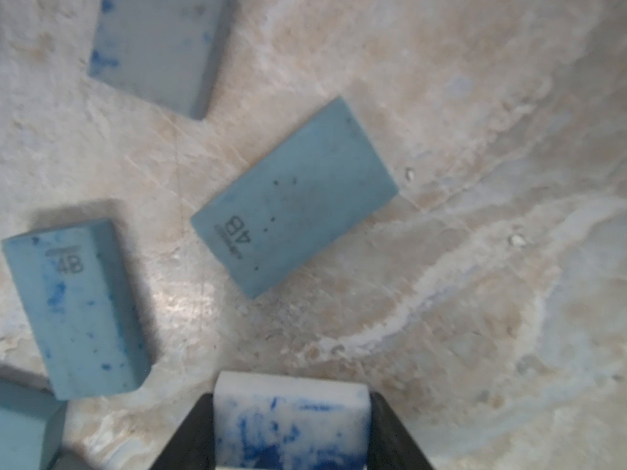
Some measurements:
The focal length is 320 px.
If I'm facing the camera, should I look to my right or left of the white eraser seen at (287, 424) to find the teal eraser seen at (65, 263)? Right.
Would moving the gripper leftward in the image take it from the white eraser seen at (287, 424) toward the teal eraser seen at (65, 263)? Yes.
